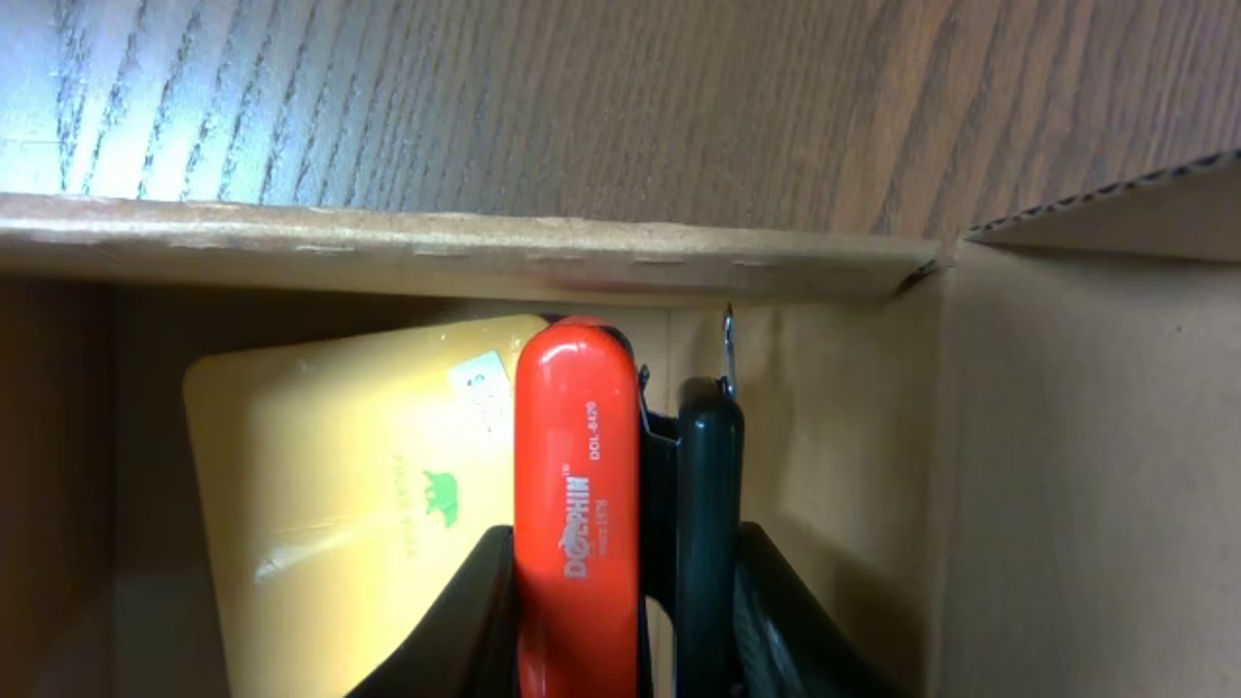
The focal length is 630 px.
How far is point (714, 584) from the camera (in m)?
0.074
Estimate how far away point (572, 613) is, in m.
0.076
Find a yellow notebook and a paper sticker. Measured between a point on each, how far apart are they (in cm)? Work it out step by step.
Yellow notebook: pixel (351, 429), depth ≈ 14.1 cm
Paper sticker: pixel (476, 377), depth ≈ 14.5 cm
Gap across the image ≈ 3.0 cm
Depth gap = 14.5 - 14.1 = 0.4 cm
Distance = √(gap across the image² + depth gap²) = √(3.0² + 0.4²) = 3.0 cm
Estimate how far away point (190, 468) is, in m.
0.144
